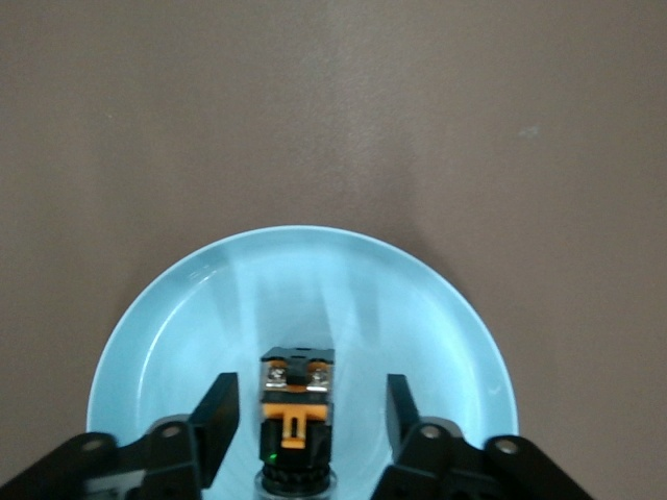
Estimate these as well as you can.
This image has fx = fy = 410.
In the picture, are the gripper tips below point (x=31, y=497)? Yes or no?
no
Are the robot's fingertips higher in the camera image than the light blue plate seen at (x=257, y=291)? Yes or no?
no
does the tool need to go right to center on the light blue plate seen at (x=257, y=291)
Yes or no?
no
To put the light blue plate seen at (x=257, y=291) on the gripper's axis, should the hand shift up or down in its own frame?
up
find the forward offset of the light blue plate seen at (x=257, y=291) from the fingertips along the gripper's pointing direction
23 mm
